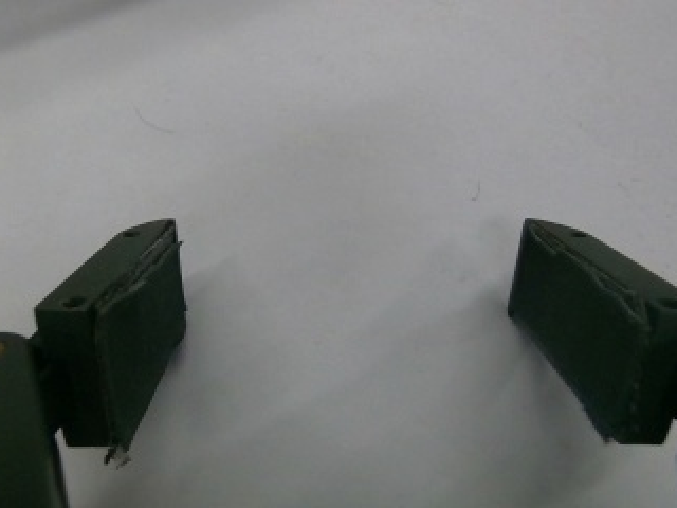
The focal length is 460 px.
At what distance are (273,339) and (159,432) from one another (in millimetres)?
30

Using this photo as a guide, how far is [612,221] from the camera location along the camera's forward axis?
120 millimetres

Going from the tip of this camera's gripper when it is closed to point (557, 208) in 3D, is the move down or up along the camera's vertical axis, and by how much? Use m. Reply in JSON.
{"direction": "up", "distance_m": 0.019}

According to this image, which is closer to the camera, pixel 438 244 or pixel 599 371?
pixel 599 371

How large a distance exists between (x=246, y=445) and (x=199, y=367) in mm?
20

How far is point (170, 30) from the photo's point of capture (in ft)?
0.486

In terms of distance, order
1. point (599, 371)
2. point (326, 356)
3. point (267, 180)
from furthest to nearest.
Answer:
1. point (267, 180)
2. point (326, 356)
3. point (599, 371)

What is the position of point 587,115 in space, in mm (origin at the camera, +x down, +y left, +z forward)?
(-40, -72, 136)

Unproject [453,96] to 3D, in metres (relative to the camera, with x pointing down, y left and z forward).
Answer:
(-0.047, -0.034, 0.138)

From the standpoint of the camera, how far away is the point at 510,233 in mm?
117

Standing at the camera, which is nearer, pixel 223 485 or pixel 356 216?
pixel 223 485

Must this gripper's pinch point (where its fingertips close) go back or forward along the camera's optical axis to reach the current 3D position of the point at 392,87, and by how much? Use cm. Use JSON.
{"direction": "forward", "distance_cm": 2.5}

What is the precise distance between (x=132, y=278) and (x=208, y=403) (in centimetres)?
3.7

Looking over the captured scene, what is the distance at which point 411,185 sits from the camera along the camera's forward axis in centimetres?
12.3

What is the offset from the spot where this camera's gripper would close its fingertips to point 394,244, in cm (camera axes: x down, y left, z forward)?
(-1.0, -0.9, 0.1)

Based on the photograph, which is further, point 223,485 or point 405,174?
point 405,174

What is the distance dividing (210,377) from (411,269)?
0.173 feet

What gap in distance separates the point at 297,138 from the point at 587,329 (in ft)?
0.286

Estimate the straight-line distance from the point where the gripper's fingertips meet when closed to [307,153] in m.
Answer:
0.040

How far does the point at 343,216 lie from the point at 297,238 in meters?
0.013

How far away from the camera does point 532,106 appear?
5.39 inches

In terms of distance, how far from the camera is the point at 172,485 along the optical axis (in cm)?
8.9

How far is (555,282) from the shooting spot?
82mm

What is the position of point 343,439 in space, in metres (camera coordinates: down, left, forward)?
(0.038, -0.001, 0.094)

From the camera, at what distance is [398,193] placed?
0.400ft

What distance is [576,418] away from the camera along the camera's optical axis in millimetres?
98

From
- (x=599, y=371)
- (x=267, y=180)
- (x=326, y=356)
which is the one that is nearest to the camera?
(x=599, y=371)
